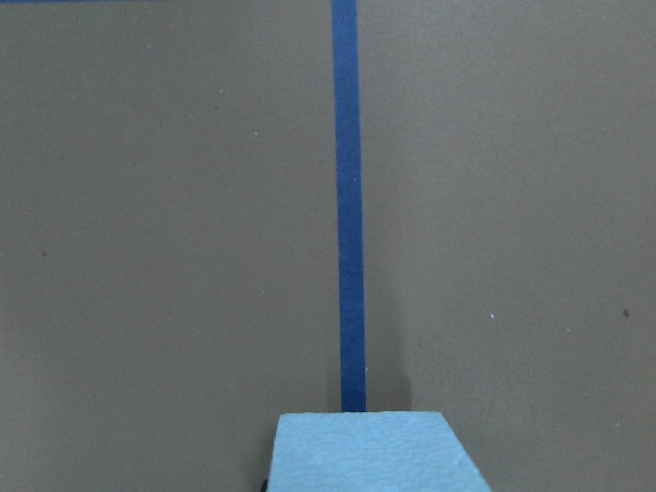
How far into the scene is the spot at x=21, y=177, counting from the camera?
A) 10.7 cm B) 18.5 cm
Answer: B)
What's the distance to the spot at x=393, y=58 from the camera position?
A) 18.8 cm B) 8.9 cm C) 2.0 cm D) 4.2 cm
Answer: A)
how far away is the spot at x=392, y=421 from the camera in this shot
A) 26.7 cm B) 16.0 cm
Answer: B)
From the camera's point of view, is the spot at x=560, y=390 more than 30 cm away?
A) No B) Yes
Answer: A)
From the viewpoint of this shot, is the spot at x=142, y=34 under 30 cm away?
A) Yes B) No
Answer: A)
